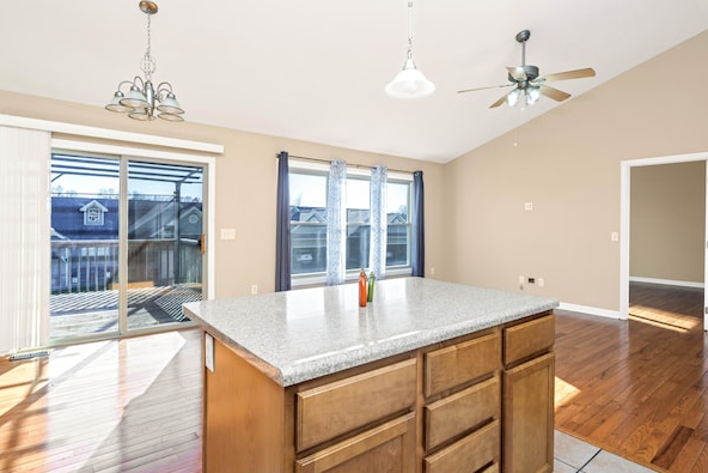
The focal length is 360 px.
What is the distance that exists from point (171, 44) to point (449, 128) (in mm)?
4074

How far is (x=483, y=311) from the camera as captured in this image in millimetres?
1611

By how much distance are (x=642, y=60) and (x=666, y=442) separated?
15.7 feet

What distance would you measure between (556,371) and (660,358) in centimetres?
120

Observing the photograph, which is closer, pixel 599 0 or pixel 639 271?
pixel 599 0

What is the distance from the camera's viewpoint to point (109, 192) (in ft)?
13.7

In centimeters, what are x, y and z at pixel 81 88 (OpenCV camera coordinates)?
(-271, -148, 364)

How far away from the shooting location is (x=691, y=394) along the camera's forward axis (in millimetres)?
2809

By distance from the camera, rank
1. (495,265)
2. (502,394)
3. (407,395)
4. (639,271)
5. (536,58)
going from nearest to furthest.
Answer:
(407,395) → (502,394) → (536,58) → (495,265) → (639,271)

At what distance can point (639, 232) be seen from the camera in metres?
7.81

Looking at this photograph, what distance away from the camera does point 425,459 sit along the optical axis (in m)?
1.32

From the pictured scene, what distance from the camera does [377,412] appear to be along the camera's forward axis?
1157mm

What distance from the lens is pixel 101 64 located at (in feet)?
11.0

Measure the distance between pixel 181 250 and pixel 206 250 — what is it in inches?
12.6

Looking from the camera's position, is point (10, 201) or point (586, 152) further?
point (586, 152)

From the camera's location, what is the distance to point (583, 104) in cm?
534

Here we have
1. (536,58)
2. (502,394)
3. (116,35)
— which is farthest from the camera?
(536,58)

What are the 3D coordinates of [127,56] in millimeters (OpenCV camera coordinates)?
(-2066, -1639, 3313)

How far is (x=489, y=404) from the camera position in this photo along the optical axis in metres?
1.54

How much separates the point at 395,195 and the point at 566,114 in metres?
3.04

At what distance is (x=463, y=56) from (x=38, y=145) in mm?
4530

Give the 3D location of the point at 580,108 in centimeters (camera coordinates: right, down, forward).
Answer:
(342, -193, 537)

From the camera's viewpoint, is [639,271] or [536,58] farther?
[639,271]
